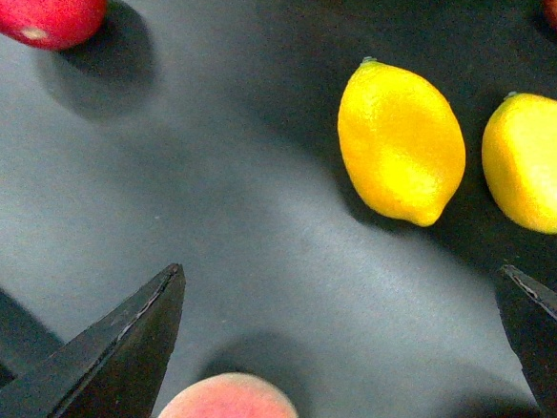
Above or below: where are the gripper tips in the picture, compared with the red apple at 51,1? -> below
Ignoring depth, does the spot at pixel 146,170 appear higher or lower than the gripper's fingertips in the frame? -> higher
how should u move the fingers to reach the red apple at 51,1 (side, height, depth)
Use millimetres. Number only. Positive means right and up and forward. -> [-153, +57, +163]
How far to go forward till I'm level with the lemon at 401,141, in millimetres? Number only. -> 102
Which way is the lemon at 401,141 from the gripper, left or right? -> right
